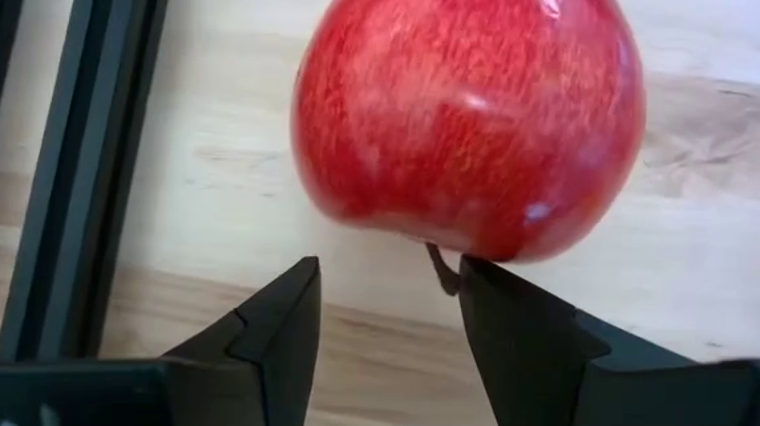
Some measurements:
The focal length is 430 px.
Q1. To focus on the red apple located at (472, 97) instead of the stem located at (443, 270), should a photographer set the lens nearer or farther?
A. farther B. nearer
A1. B

Q2. With y measured downward from the top of the image, whose center has the higher y number, the stem located at (443, 270) or the red apple located at (472, 97)?
A. the red apple B. the stem
A2. B

